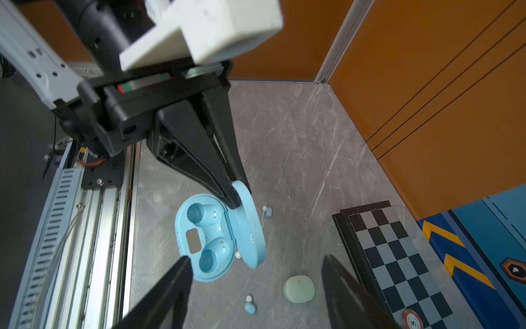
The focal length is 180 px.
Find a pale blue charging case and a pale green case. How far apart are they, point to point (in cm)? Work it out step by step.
Pale blue charging case: at (216, 236), depth: about 14.0 cm
Pale green case: at (299, 287), depth: about 35.0 cm
Gap across the image: about 20.6 cm
Depth gap = 35.0 - 14.0 = 21.0 cm
Total distance = sqrt(gap across the image^2 + depth gap^2) = sqrt(20.6^2 + 21.0^2) = 29.4 cm
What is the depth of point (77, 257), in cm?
32.5
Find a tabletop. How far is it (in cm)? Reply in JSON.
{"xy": [299, 128], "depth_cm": 61.7}
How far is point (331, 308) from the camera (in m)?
0.084
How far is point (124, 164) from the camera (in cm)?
42.9
